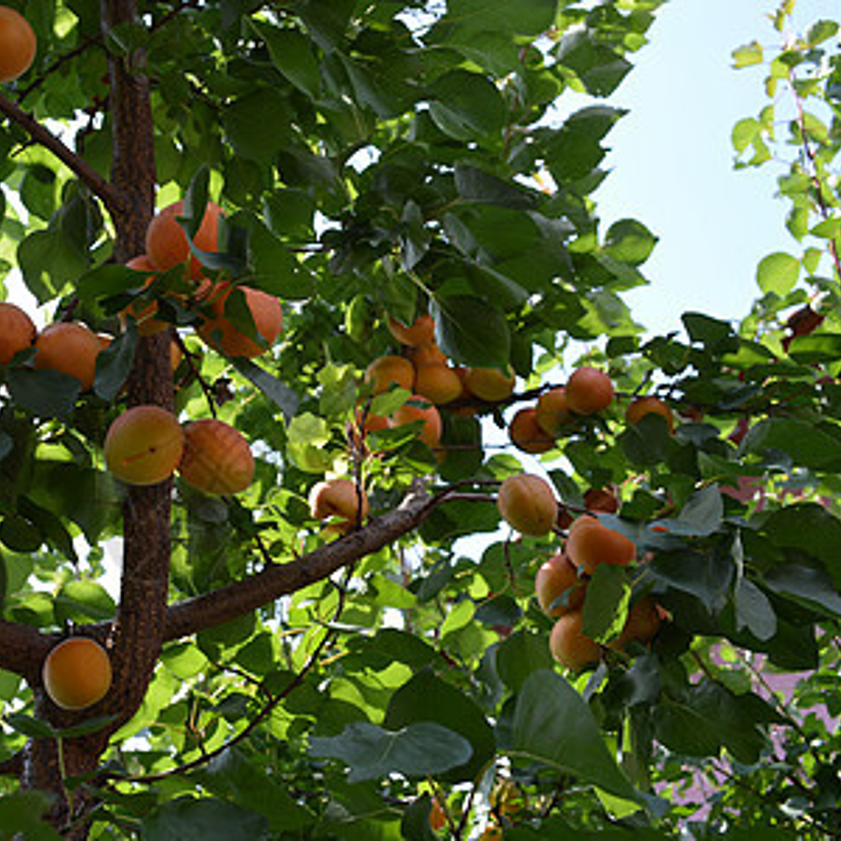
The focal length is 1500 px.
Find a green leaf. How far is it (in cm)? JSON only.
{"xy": [393, 749], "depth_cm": 68.9}
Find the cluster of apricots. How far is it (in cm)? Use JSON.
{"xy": [576, 567], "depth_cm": 102.1}
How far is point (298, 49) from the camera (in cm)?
94.1
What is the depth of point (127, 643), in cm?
95.8
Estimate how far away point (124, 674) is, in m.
0.96
